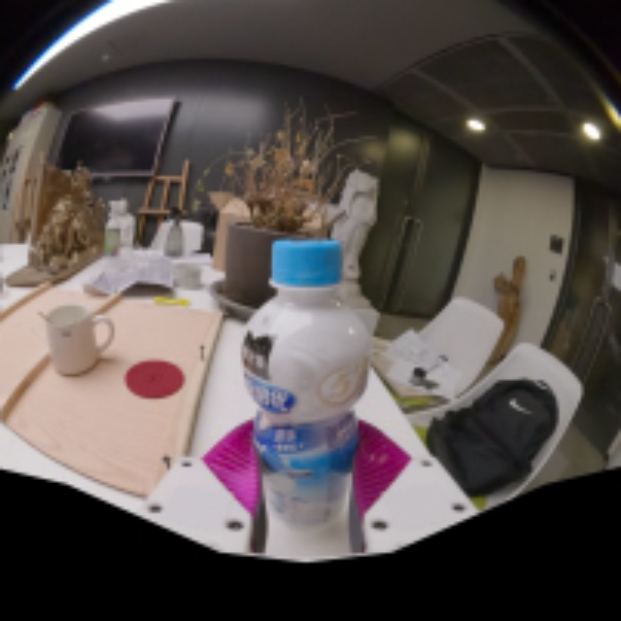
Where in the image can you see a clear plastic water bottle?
(304, 375)

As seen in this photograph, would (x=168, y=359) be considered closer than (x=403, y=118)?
Yes

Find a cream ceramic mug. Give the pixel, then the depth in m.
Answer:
(78, 338), 0.262 m

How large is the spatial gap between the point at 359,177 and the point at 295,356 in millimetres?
2433

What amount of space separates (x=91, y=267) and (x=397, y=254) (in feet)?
10.752

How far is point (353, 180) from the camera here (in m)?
2.188

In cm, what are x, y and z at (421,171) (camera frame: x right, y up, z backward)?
(145.2, 182.2, -296.8)

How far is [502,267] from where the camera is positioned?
2.988 meters

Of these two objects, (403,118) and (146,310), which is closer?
(146,310)

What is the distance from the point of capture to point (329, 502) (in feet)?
0.397

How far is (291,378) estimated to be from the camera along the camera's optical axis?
9.0cm

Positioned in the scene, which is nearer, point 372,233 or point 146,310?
point 146,310

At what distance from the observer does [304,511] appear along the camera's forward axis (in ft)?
0.394

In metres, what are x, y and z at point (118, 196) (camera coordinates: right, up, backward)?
(-1.939, 1.180, -2.027)

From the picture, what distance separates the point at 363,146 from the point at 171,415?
120.39 inches

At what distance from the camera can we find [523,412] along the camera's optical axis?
1.825ft

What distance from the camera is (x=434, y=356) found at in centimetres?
122.8

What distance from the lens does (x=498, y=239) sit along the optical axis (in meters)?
3.030

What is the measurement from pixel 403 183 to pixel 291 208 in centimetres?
299.7

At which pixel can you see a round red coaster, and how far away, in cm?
(156, 378), 33.2 cm

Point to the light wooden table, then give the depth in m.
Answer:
(100, 421), 0.221 m
